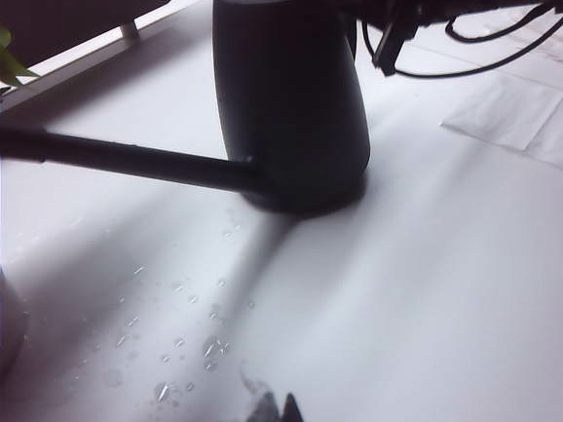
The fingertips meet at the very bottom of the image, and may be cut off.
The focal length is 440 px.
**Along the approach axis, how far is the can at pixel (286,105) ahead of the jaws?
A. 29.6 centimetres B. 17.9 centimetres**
A

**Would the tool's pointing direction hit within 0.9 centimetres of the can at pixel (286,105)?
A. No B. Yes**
A

